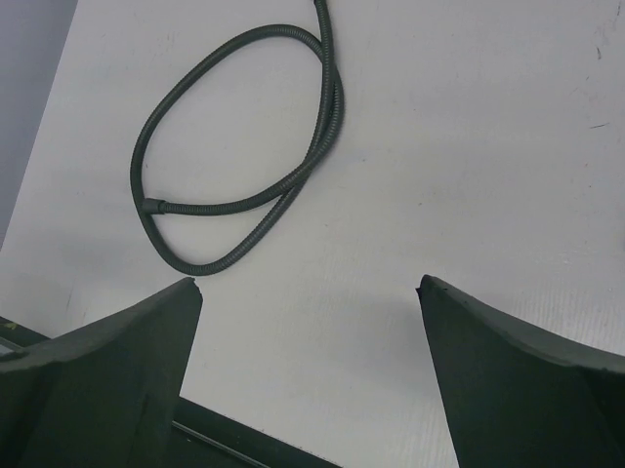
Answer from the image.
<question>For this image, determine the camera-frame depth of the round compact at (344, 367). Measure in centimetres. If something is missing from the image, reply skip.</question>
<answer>skip</answer>
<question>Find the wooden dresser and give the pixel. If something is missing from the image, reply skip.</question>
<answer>skip</answer>
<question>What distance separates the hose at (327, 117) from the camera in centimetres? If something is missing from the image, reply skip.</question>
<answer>41 centimeters.</answer>
